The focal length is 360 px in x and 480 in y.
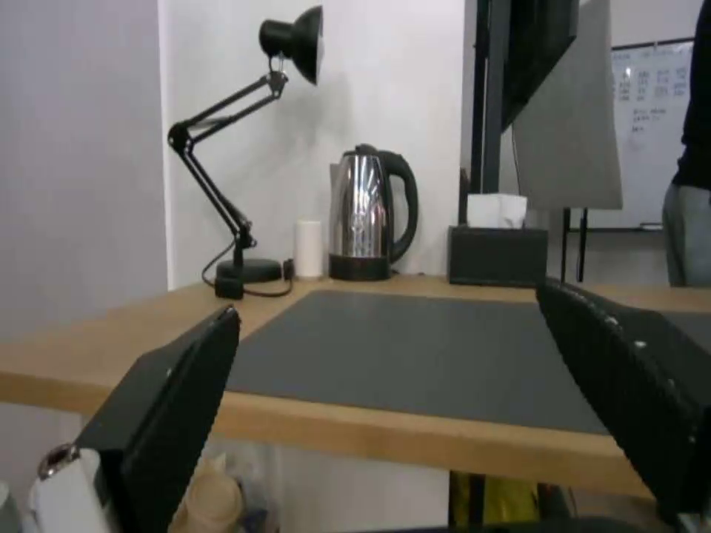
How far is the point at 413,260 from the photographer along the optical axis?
91.2 cm

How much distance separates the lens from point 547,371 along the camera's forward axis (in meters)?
0.337

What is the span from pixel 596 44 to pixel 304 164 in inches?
48.36

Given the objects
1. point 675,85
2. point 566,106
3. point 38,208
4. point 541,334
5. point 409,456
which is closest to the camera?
point 409,456

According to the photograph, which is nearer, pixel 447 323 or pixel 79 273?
pixel 447 323

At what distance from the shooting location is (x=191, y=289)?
0.683 m

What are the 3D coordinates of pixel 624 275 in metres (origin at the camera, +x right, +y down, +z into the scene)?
(1.875, 0.027, 2.489)

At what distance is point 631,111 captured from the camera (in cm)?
222.8

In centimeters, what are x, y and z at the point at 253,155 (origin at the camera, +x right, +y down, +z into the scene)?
(-27.5, -23.5, 98.5)

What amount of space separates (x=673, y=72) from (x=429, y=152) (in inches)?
88.42

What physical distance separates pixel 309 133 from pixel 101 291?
59.8 centimetres

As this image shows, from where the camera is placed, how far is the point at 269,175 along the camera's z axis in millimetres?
980

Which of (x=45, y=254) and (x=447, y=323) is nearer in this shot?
(x=447, y=323)

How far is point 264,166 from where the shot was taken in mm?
982

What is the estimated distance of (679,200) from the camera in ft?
3.672

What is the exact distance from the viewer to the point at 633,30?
7.533 feet

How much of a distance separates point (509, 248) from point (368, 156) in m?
0.333

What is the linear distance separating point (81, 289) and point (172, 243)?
0.261 meters

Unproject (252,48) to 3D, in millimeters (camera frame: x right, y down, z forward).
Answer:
(-272, -441, 956)

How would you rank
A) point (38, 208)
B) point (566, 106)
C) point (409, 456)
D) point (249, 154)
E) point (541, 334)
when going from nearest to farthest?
point (409, 456) → point (541, 334) → point (38, 208) → point (249, 154) → point (566, 106)

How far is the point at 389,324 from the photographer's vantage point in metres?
0.480

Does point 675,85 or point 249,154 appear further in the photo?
point 675,85

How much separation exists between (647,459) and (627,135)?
2810 millimetres
